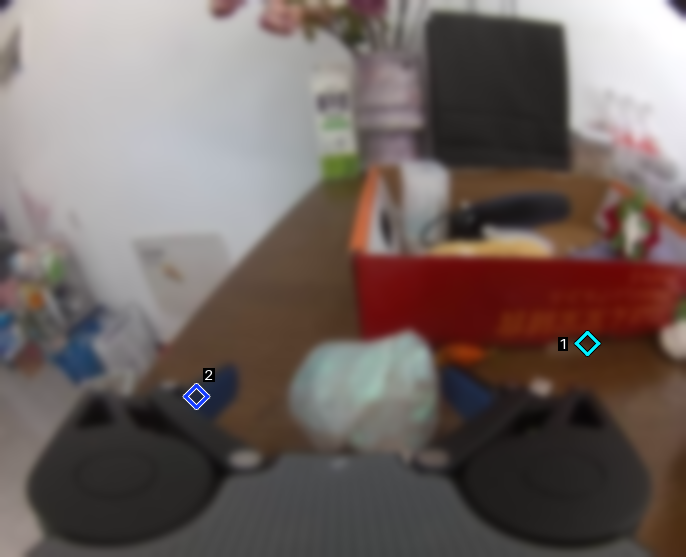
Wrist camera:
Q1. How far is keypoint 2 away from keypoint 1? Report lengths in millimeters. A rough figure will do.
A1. Looks like 246 millimetres.

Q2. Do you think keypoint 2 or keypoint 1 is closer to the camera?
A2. Should be keypoint 2.

